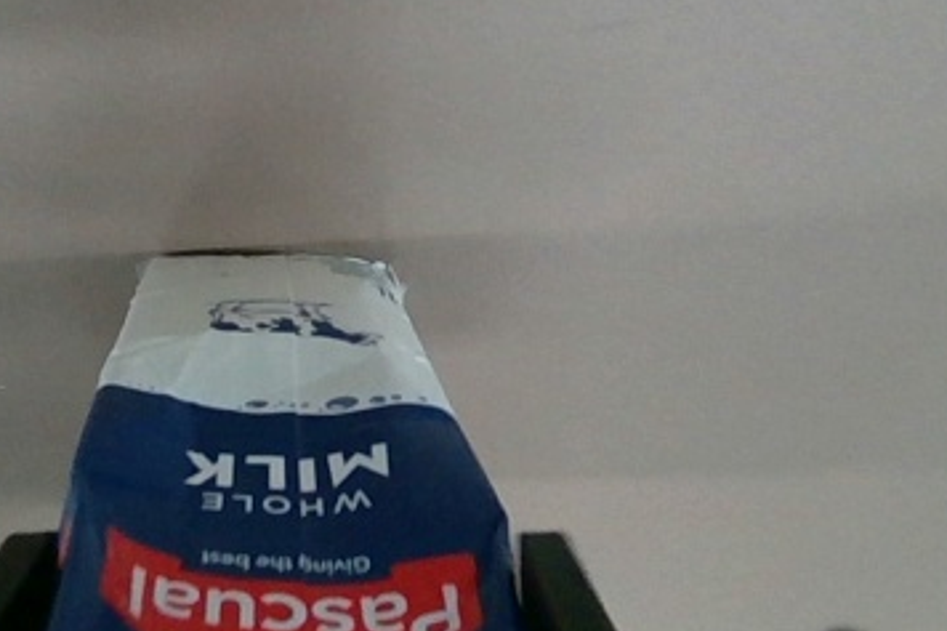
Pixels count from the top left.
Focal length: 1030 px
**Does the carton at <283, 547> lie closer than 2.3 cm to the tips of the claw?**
nope

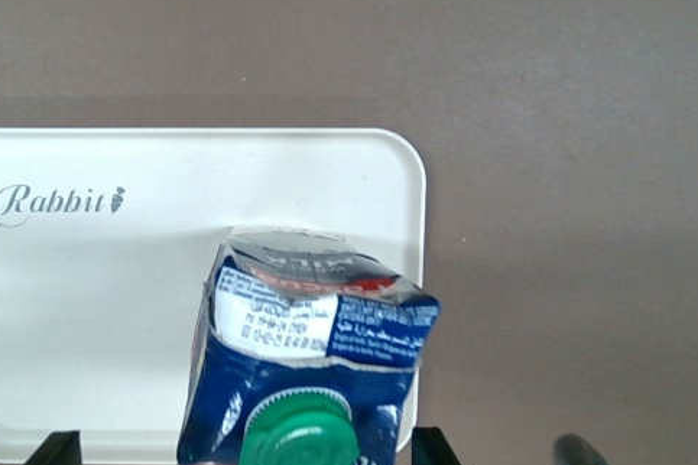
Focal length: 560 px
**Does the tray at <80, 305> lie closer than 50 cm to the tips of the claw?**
yep

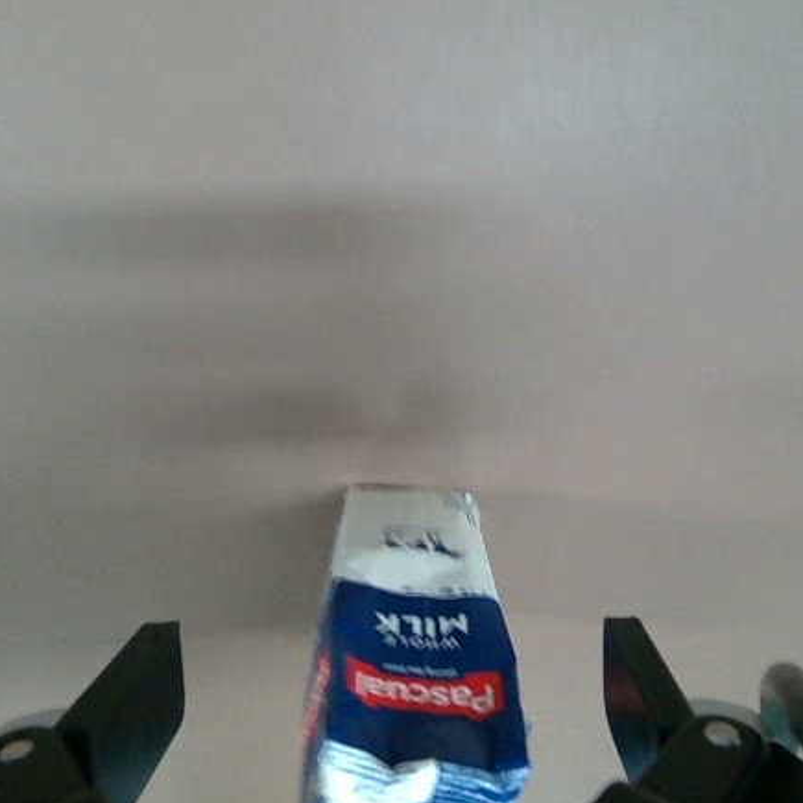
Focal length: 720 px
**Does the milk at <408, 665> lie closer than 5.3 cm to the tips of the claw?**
nope

